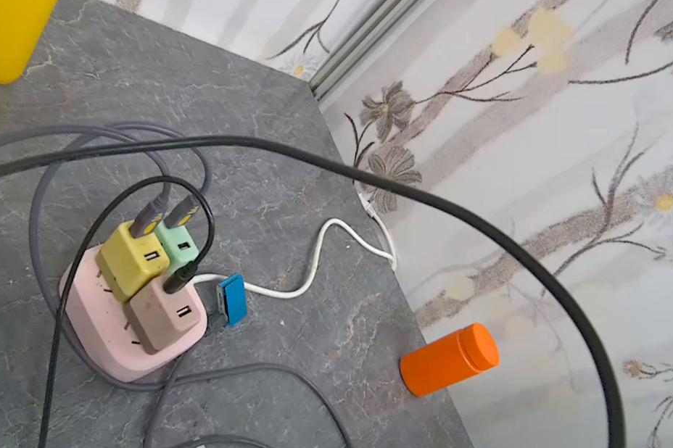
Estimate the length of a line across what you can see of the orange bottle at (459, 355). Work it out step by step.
Physical span ≈ 11.8 cm
Opposite edges: (403, 380), (494, 341)
Span in the image = √((494 − 403)² + (380 − 341)²) = 99 px
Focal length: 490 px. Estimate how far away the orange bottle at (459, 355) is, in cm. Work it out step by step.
Depth = focal length × physical span / span in the image = 490 × 11.8 / 99 = 58.4 cm
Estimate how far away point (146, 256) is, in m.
0.34
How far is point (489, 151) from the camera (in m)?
0.73
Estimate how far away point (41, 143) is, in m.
0.42
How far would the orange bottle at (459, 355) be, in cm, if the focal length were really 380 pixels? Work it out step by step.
Depth = focal length × physical span / span in the image = 380 × 11.8 / 99 = 45.3 cm
